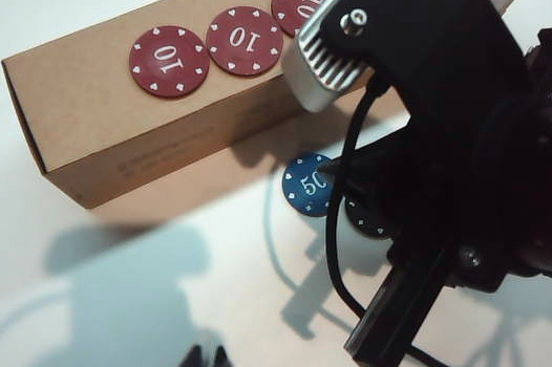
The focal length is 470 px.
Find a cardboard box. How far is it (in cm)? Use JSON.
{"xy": [102, 137], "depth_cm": 22.3}
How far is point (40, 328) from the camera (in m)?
0.26
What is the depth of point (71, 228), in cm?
27.7
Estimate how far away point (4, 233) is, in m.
0.27
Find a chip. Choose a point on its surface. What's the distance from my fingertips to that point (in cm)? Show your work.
Where the fingertips would meet: pixel (205, 366), depth ≈ 9.5 cm
Chip: pixel (170, 61), depth ≈ 23.3 cm
Forward = object depth − fingertip depth = 23.3 − 9.5 = 13.8 cm
Right of the fingertips ≈ -3.1 cm
Down from the fingertips ≈ -9.4 cm
Straight-line distance = √(forward² + right² + down²) = √(13.8² + (-3.1)² + (-9.4)²) = 17.0 cm
